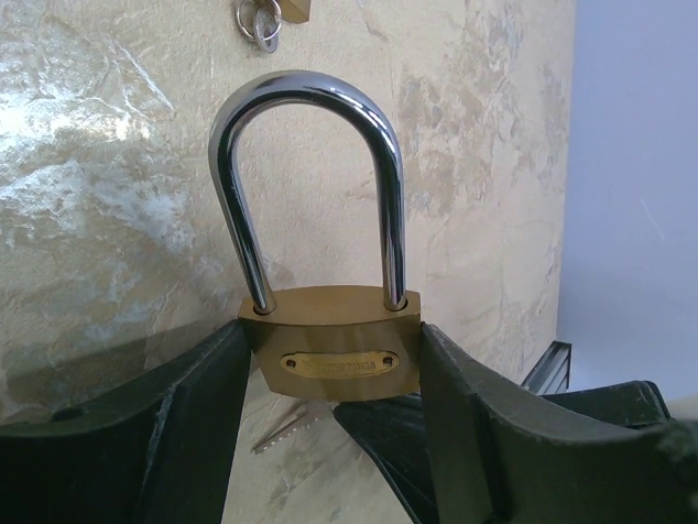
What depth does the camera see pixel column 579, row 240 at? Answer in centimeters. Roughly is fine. 58 centimeters
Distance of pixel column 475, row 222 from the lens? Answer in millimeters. 325 millimeters
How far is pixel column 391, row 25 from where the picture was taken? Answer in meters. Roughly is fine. 0.22 meters
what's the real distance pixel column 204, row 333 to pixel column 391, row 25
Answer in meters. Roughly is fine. 0.17 meters
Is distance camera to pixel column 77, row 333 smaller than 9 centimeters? nope
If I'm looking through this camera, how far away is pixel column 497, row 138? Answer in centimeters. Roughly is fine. 34 centimeters
